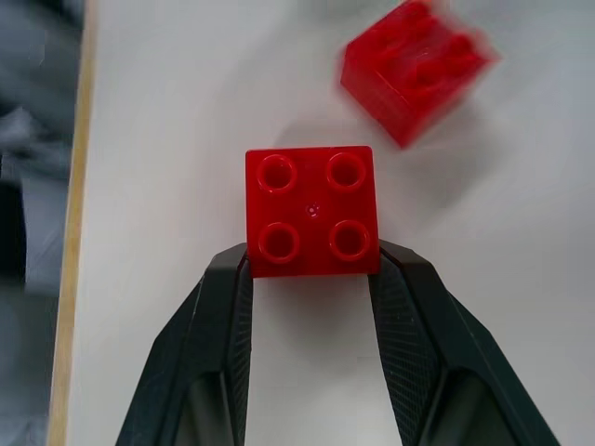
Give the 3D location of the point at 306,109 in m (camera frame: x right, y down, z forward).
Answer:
(0.004, -0.037, 0.121)

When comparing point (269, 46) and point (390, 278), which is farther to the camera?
point (269, 46)

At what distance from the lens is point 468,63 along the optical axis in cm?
10.1

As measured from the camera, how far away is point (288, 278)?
10.0cm

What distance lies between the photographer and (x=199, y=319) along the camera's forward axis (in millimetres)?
66

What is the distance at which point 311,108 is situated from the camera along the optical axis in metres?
0.121

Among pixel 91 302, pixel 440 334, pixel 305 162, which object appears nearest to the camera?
pixel 440 334

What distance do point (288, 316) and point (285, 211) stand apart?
27 mm

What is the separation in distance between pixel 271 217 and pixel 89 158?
75 mm

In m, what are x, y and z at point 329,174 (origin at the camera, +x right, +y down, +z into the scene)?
(0.009, -0.011, 0.087)

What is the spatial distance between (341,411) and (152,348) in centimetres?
4.1

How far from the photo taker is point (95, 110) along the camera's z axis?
12.6 cm

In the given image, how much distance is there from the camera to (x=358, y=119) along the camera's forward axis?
0.119 meters

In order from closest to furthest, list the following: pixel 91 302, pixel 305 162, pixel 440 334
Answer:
1. pixel 440 334
2. pixel 305 162
3. pixel 91 302

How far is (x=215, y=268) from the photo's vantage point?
0.245 feet

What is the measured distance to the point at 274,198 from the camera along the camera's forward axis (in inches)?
3.45

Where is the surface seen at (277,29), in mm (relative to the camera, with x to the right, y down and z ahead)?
(-6, -69, 131)

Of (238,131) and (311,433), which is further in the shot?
(238,131)

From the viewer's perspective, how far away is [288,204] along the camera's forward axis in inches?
3.43

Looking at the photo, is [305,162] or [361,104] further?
[361,104]

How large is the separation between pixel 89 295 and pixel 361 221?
0.085 meters
